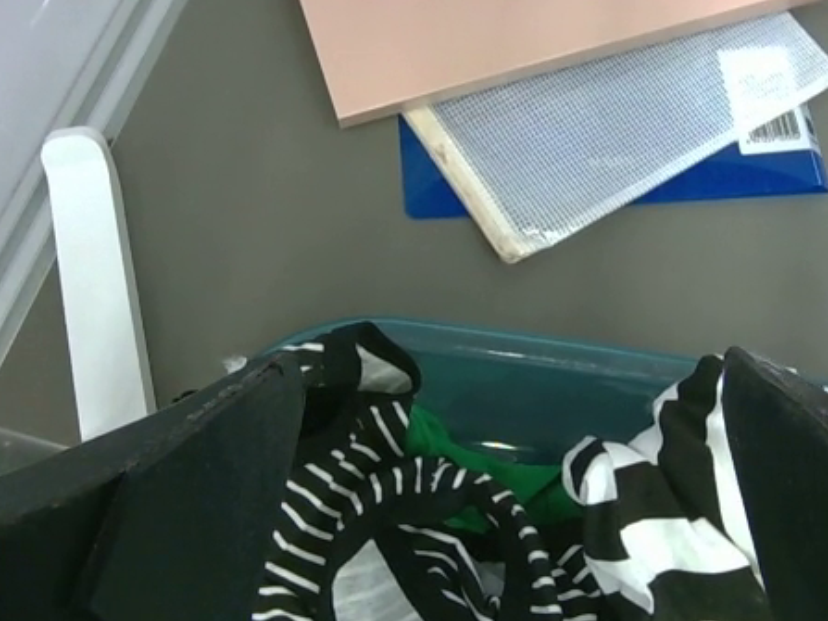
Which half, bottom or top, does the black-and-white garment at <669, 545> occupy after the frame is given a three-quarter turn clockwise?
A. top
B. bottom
A. top
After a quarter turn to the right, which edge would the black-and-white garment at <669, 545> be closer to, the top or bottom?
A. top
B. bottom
B. bottom
